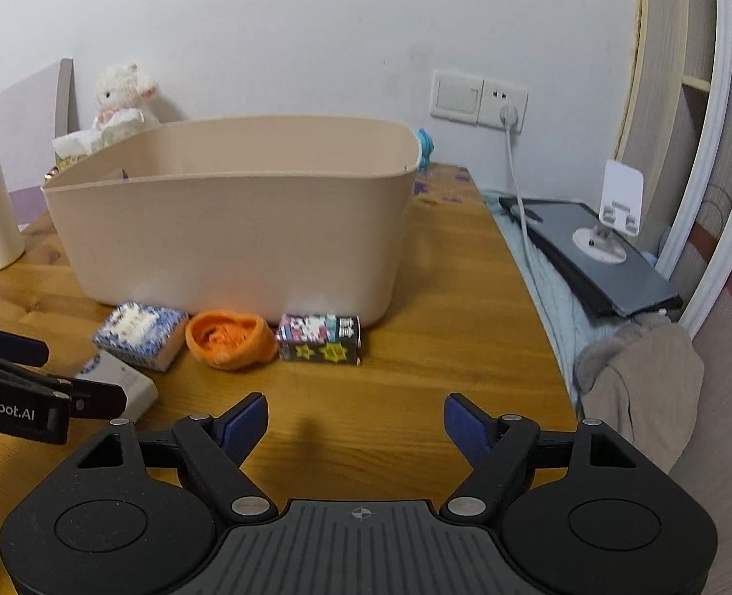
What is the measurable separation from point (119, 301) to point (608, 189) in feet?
1.976

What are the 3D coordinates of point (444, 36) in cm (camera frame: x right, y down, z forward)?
(13.6, -44.9, 50.3)

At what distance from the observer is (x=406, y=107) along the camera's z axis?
0.591 metres

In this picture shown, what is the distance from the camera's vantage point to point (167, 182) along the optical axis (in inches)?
6.91

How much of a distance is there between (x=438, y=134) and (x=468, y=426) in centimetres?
61.9

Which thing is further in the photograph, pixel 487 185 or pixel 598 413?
pixel 487 185

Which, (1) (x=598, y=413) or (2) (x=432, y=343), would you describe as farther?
(1) (x=598, y=413)

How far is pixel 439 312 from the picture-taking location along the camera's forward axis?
286mm

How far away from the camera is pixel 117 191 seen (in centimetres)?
17.9

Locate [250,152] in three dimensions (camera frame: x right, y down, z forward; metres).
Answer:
(-0.123, -0.156, 0.358)

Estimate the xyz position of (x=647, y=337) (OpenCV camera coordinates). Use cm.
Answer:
(36.2, 4.6, 36.6)

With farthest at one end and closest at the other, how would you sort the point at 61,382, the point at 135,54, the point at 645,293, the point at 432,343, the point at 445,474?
1. the point at 135,54
2. the point at 645,293
3. the point at 432,343
4. the point at 445,474
5. the point at 61,382

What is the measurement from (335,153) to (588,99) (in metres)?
0.541

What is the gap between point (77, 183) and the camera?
0.242 m

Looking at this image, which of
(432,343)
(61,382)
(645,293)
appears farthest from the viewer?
(645,293)

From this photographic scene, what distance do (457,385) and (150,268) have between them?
0.721ft

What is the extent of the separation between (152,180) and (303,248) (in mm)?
98

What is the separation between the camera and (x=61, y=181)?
220 mm

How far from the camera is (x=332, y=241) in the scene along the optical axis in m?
0.202

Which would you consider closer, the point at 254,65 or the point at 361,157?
the point at 361,157

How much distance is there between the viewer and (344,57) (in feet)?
1.767

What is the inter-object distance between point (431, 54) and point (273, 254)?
0.535 metres

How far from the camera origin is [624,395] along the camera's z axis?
1.094ft
